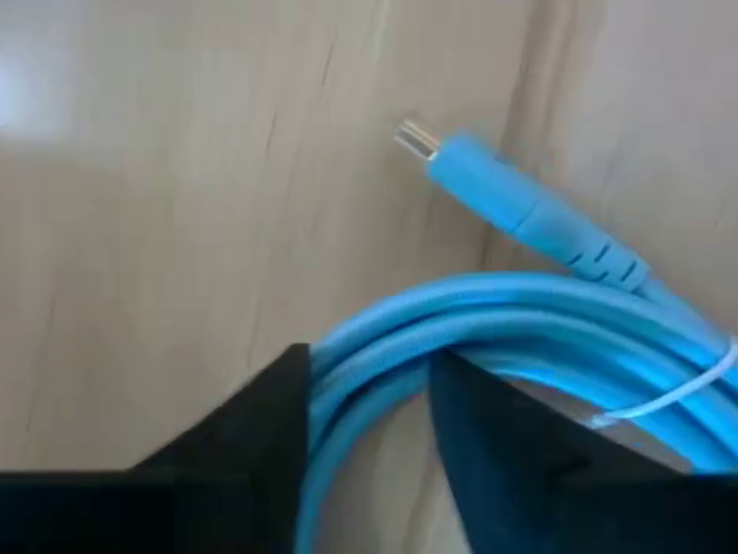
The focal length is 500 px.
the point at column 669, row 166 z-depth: 3.2 in
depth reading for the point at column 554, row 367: 3.5 in
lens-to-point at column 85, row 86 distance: 3.5 in
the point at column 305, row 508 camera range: 3.9 in
